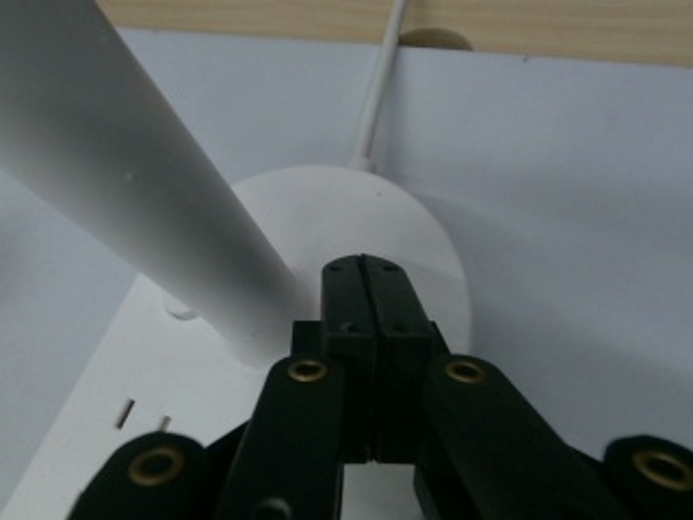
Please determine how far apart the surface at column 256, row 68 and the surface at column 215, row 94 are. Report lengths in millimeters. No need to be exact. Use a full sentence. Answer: From the surface at column 256, row 68 to the surface at column 215, row 94 it is 22 millimetres.
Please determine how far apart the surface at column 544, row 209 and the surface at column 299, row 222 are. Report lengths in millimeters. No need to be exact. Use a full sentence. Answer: From the surface at column 544, row 209 to the surface at column 299, row 222 it is 74 millimetres.
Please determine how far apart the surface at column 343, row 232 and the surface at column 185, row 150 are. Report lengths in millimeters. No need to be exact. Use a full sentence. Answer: From the surface at column 343, row 232 to the surface at column 185, row 150 it is 66 millimetres.
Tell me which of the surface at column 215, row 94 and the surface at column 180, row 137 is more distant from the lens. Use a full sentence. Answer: From the camera's viewpoint, the farther of the surface at column 215, row 94 and the surface at column 180, row 137 is the surface at column 215, row 94.
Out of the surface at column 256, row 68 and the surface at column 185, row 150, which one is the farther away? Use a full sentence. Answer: Between the surface at column 256, row 68 and the surface at column 185, row 150, the more distant from the lens is the surface at column 256, row 68.
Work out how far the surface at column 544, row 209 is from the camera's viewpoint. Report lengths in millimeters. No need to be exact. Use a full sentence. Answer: The distance from the camera to the surface at column 544, row 209 is 146 millimetres.
